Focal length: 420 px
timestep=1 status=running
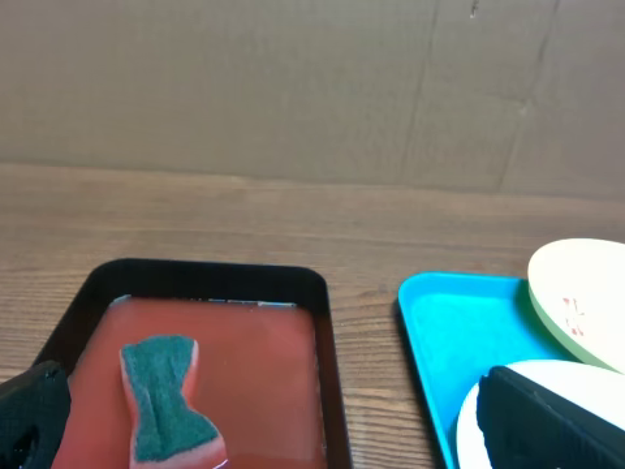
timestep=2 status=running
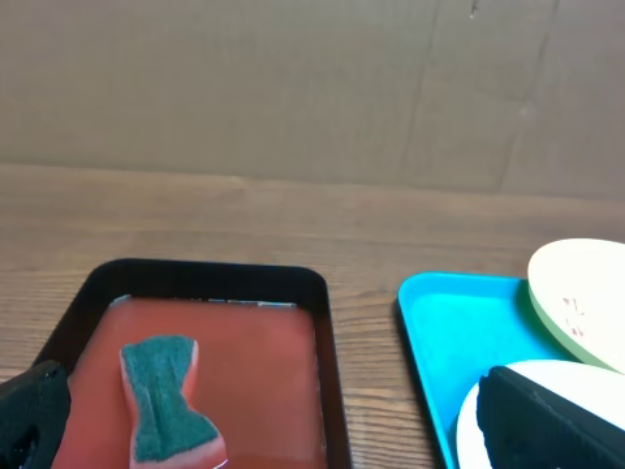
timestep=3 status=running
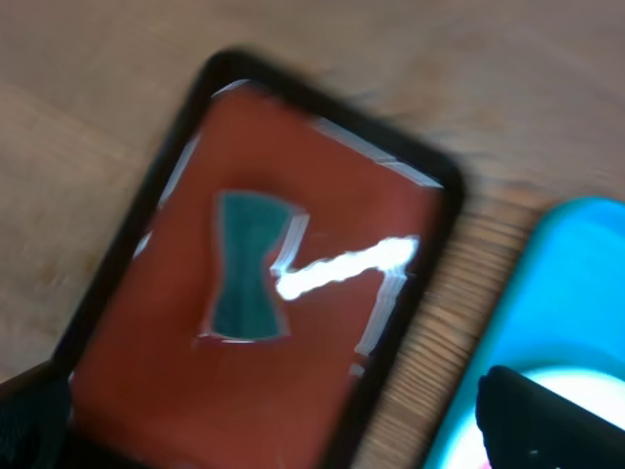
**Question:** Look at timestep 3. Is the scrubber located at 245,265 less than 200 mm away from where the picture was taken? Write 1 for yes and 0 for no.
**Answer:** 0

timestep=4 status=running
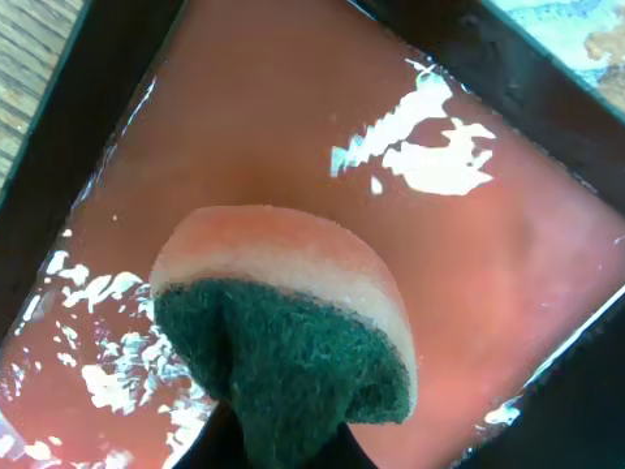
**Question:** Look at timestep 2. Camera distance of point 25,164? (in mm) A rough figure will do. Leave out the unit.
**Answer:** 591

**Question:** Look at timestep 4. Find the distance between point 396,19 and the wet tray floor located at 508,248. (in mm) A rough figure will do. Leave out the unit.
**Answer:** 83

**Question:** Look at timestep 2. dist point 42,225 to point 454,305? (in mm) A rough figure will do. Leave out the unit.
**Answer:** 442

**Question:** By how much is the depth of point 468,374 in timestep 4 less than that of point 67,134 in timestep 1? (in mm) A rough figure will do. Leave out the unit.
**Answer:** 418

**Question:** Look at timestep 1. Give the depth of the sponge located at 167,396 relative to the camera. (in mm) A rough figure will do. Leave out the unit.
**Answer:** 246

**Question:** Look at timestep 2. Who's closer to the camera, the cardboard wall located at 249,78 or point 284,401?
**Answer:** point 284,401

